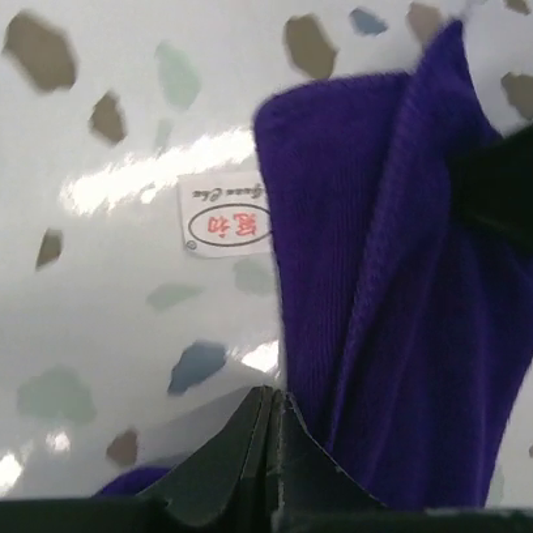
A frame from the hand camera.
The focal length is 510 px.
Does a 1cm opening suffice to grasp the white care label seen at (226,221) across its width? Answer yes or no. -> no
Report the point-to-point distance between the purple towel seen at (412,310) and the white care label seen at (226,221). Tell me briefly. -> It comes to 6.1cm.
